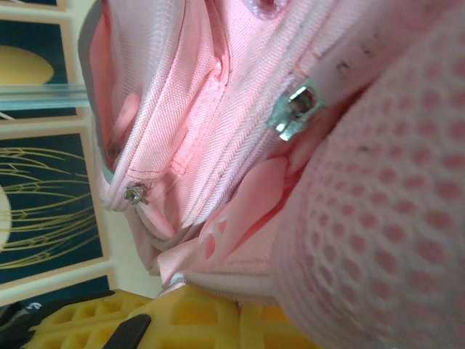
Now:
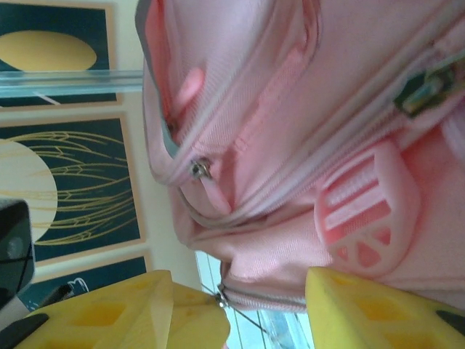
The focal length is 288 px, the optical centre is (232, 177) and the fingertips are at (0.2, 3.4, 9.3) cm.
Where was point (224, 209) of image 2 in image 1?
[166, 232]
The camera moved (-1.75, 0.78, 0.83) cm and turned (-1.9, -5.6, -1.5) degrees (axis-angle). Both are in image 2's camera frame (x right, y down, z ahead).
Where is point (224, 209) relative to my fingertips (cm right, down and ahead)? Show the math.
Same point in image 1: (166, 232)
Lens distortion: small
Without the rotation = (166, 232) rotated by (1.9, 5.6, 1.5) degrees = (194, 220)
Parallax in x = 194 - 224 = -30 px
Pixels from centre = 194 - 232 = -38 px
Depth = (focal length · move right - pixels from centre · move ahead) / parallax = (288 · (-1.75) - (-38) · 0.83) / (-30) = (-504 - (-31.54)) / (-30) = -472.46 / (-30) = 15.7 cm
Right of the camera = (x - centre x) · depth / focal length = (224 - 232) · 15.7 / 288 = -0.4 cm
Down from the camera = (y - centre y) · depth / focal length = (209 - 177) · 15.7 / 288 = 1.7 cm
Offset = (right, down, depth) - fingertips = (-0.4, 1.7, 15.7) - (0.2, 3.4, 9.3) = (-0.6, -1.7, 6.4) cm
Is that point where the fingertips would close? no
